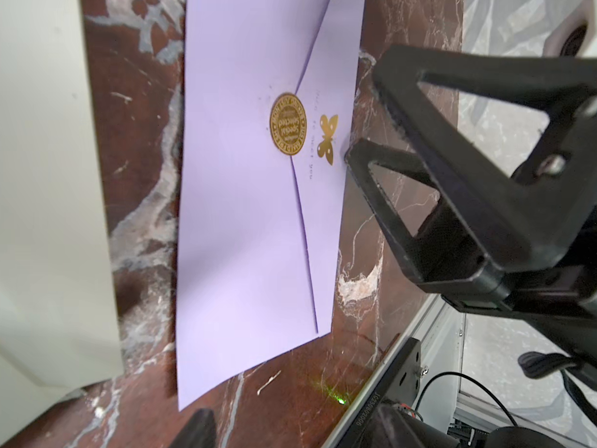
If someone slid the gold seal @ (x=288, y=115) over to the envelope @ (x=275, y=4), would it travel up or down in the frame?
up
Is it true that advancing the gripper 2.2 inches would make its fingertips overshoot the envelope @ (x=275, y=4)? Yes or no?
no
